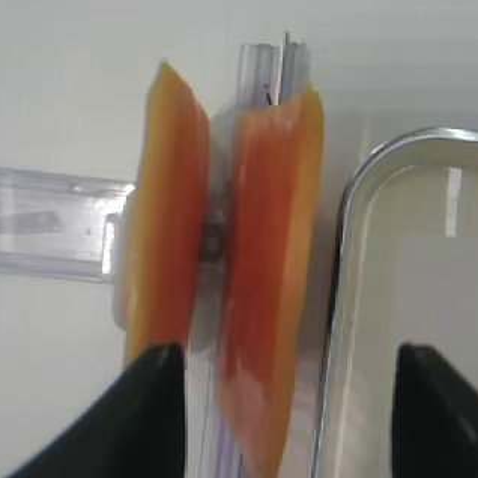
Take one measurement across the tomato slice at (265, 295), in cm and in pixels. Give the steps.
True size ≈ 8.8 cm
Edges: (250, 474), (282, 104)
Apparent size = √((282 - 250)² + (474 - 104)²) = 371 px
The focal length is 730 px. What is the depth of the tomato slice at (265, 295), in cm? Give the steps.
Depth = focal length × true size / apparent size = 730 × 8.8 / 371 = 17.3 cm
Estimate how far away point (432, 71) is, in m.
0.243
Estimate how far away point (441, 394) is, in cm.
9.8
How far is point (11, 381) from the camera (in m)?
0.250
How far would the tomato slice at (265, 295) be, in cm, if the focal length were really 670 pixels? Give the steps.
Depth = focal length × true size / apparent size = 670 × 8.8 / 371 = 15.9 cm
